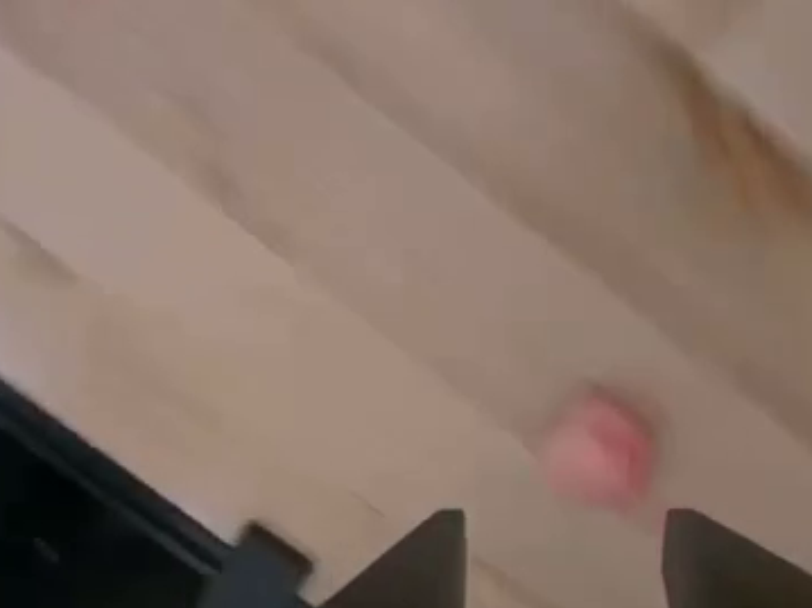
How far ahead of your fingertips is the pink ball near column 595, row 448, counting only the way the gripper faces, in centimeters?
8.3cm in the pointing direction.
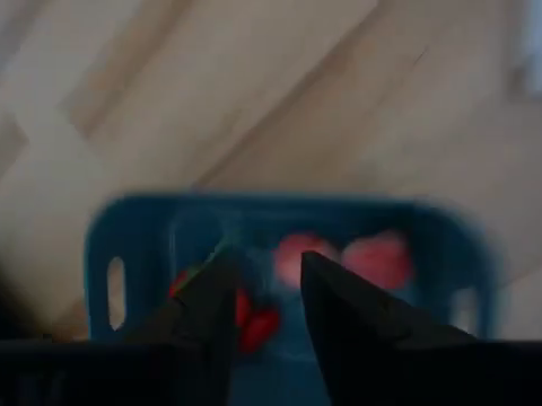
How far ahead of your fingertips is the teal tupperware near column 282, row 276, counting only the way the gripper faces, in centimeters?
6.0cm in the pointing direction.
